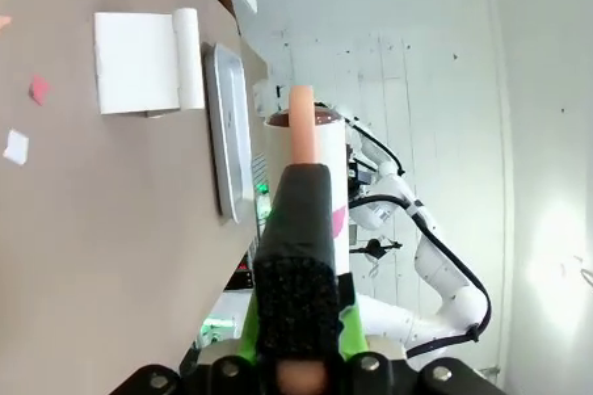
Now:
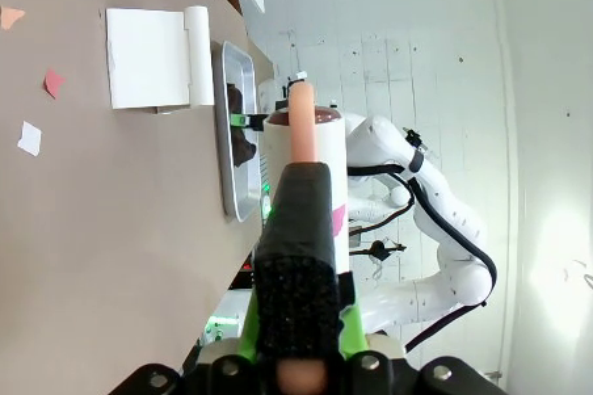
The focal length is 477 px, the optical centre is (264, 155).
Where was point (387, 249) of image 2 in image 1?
[383, 248]
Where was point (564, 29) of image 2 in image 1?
[558, 25]
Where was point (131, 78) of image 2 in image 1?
[120, 82]
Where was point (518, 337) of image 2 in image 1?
[516, 333]
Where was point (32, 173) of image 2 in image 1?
[20, 181]
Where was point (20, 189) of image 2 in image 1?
[8, 198]
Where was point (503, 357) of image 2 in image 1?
[500, 352]
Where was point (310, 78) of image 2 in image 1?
[305, 78]
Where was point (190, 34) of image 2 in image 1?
[180, 37]
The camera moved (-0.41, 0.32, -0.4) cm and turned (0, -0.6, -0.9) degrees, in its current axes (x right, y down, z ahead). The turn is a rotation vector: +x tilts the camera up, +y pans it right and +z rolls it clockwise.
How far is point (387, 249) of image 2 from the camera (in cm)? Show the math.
In image 1: (383, 248)
Lens distortion: small
Corrected for the turn = (383, 248) rotated by (0, 0.6, 0.9) degrees = (387, 250)
Parallax in y = 250 − 249 = 1 px, too small to triangulate
Estimated depth ≈ 268.6 cm
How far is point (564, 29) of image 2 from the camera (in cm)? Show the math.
In image 1: (558, 25)
Lens distortion: too large to triangulate
Estimated depth ≈ 253.8 cm
